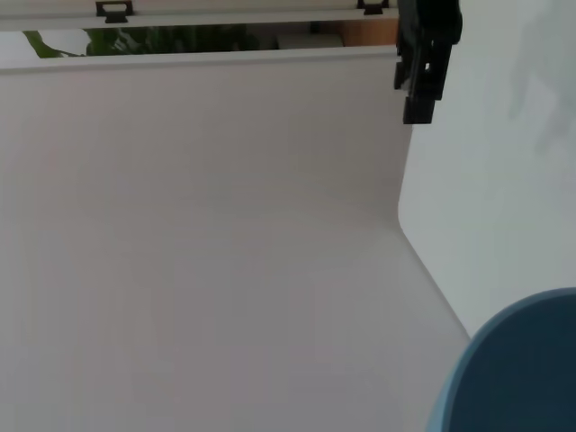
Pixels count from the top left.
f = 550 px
Prompt: How much is the distance from pixel (161, 94) to pixel (549, 40)?
Options: 380 millimetres | 1520 millimetres | 760 millimetres | 190 millimetres
Response: 760 millimetres

Prompt: Checking: how far is pixel (224, 80) from pixel (485, 302)?
Options: 736 millimetres | 1368 millimetres
Response: 736 millimetres

Prompt: Taking pixel (485, 302) as the closer one, how much farther is pixel (161, 94)?
Options: 331 millimetres | 224 millimetres | 151 millimetres | 489 millimetres
Response: 489 millimetres

Prompt: depth from camera for pixel (533, 125)
Options: 278 millimetres | 447 millimetres
Response: 447 millimetres

Prompt: Estimate the real-world distance between pixel (427, 331) and pixel (533, 125).
Options: 144 millimetres | 246 millimetres
Response: 246 millimetres

Prompt: Can you tell if pixel (224, 80) is closer to the camera than pixel (114, 294)?
Options: No | Yes
Response: No

Prompt: From the camera, how far is pixel (427, 331)?
Options: 587 millimetres | 362 millimetres
Response: 587 millimetres

Prompt: How far into the scene is pixel (549, 40), counting from the camera?
Options: 417 millimetres | 1930 millimetres | 194 millimetres | 898 millimetres
Response: 417 millimetres

